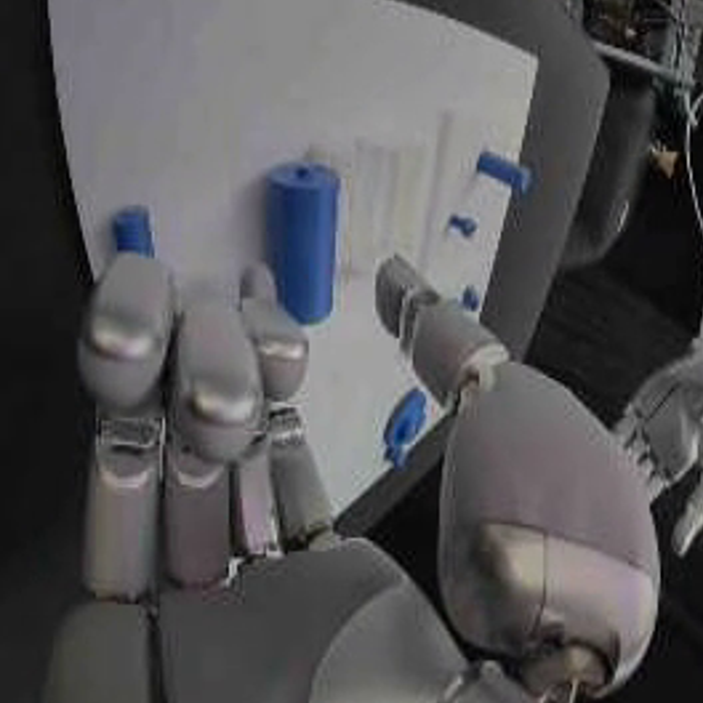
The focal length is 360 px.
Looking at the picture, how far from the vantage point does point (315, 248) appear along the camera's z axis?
0.497 ft

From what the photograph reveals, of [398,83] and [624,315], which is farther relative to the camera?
[624,315]

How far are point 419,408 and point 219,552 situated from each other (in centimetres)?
31.2

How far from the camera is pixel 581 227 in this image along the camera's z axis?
3.864ft

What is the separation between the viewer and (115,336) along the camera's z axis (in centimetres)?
6.0

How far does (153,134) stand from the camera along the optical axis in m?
0.112

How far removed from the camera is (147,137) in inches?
4.37

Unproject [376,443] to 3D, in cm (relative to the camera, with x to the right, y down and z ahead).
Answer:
(2.7, 7.8, 37.3)

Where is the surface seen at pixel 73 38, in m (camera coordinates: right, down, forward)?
(-0.091, -0.082, 0.077)

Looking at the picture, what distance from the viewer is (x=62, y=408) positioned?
0.433ft

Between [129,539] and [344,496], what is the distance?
325mm

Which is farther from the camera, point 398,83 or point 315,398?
point 315,398

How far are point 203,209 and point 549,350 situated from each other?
1.815 meters

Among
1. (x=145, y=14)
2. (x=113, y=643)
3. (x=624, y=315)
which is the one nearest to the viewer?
(x=113, y=643)

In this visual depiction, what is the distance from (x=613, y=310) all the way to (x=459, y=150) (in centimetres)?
245.9

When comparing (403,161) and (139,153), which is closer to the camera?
(139,153)

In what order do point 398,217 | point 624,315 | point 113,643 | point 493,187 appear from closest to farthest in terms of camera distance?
point 113,643, point 398,217, point 493,187, point 624,315

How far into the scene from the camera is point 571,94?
1.228 ft

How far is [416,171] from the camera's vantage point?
224 millimetres

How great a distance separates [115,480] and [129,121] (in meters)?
0.101

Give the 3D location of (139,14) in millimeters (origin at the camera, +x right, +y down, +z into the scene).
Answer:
(-73, -93, 88)

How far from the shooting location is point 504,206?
35.2 cm

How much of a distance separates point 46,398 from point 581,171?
76.2cm
